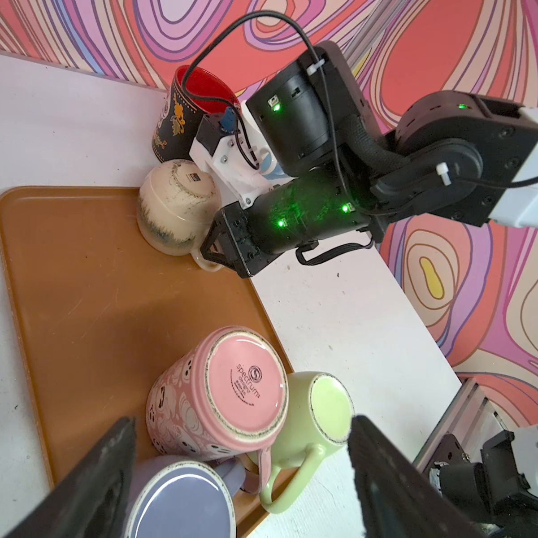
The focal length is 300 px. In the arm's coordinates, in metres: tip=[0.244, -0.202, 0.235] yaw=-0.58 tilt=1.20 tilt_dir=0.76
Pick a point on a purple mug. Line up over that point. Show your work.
Purple mug: pixel (181, 494)
Where the gripper would land: (97, 489)
Gap right in the picture: about 0.038 m
Gap up in the picture: about -0.006 m
Picture right, in the arm's axes = (cos(yaw), sin(yaw)) = (cos(-0.58), sin(-0.58)) = (0.836, -0.548)
Picture up, in the arm's axes = (-sin(yaw), cos(yaw)) = (0.548, 0.836)
Move = gap right * picture right + gap up * picture up = 0.038 * (0.836, -0.548) + (-0.006) * (0.548, 0.836) = (0.028, -0.026) m
Goal = tip + move = (0.244, -0.202) + (0.028, -0.026) = (0.272, -0.228) m
Distance to move = sqrt(0.028^2 + (-0.026)^2) = 0.038 m
Already lined up (within 0.02 m)? 0.038 >= 0.02, so no
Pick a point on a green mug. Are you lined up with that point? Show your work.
Green mug: pixel (313, 436)
Where the gripper would land: (97, 489)
Gap right in the picture: about 0.146 m
Gap up in the picture: about 0.034 m
Picture right, in the arm's axes = (cos(yaw), sin(yaw)) = (cos(-0.58), sin(-0.58)) = (0.836, -0.548)
Picture up, in the arm's axes = (-sin(yaw), cos(yaw)) = (0.548, 0.836)
Move = gap right * picture right + gap up * picture up = 0.146 * (0.836, -0.548) + 0.034 * (0.548, 0.836) = (0.141, -0.052) m
Goal = tip + move = (0.244, -0.202) + (0.141, -0.052) = (0.385, -0.254) m
Distance to move = sqrt(0.141^2 + (-0.052)^2) = 0.150 m
Lined up (within 0.02 m)? 0.150 >= 0.02, so no
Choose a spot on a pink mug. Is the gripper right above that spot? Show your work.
Pink mug: pixel (217, 400)
Where the gripper would land: (97, 489)
Gap right in the picture: about 0.045 m
Gap up in the picture: about 0.043 m
Picture right, in the arm's axes = (cos(yaw), sin(yaw)) = (cos(-0.58), sin(-0.58)) = (0.836, -0.548)
Picture up, in the arm's axes = (-sin(yaw), cos(yaw)) = (0.548, 0.836)
Move = gap right * picture right + gap up * picture up = 0.045 * (0.836, -0.548) + 0.043 * (0.548, 0.836) = (0.061, 0.011) m
Goal = tip + move = (0.244, -0.202) + (0.061, 0.011) = (0.305, -0.191) m
Distance to move = sqrt(0.061^2 + 0.011^2) = 0.062 m
Lined up (within 0.02 m)? 0.062 >= 0.02, so no
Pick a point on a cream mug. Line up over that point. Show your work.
Cream mug: pixel (178, 193)
Where the gripper would land: (97, 489)
Gap right in the picture: about -0.002 m
Gap up in the picture: about 0.245 m
Picture right, in the arm's axes = (cos(yaw), sin(yaw)) = (cos(-0.58), sin(-0.58)) = (0.836, -0.548)
Picture up, in the arm's axes = (-sin(yaw), cos(yaw)) = (0.548, 0.836)
Move = gap right * picture right + gap up * picture up = -0.002 * (0.836, -0.548) + 0.245 * (0.548, 0.836) = (0.133, 0.206) m
Goal = tip + move = (0.244, -0.202) + (0.133, 0.206) = (0.377, 0.004) m
Distance to move = sqrt(0.133^2 + 0.206^2) = 0.245 m
Already lined up (within 0.02 m)? 0.245 >= 0.02, so no
